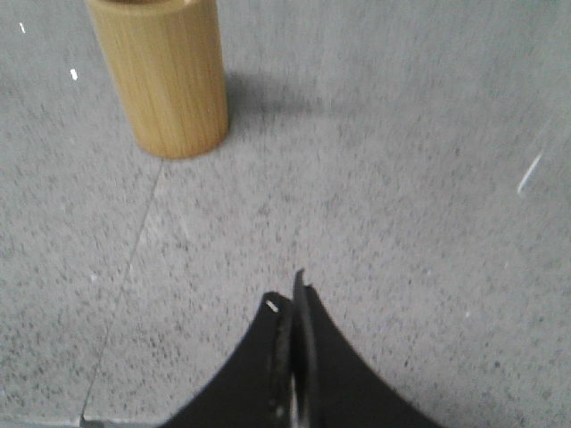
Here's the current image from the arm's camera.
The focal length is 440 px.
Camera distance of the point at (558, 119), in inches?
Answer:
The depth is 15.0 in.
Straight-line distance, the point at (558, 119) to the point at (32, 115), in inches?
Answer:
They're about 17.8 in apart.
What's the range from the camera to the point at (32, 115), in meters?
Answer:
Maybe 0.383 m.
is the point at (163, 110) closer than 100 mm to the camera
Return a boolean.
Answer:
false
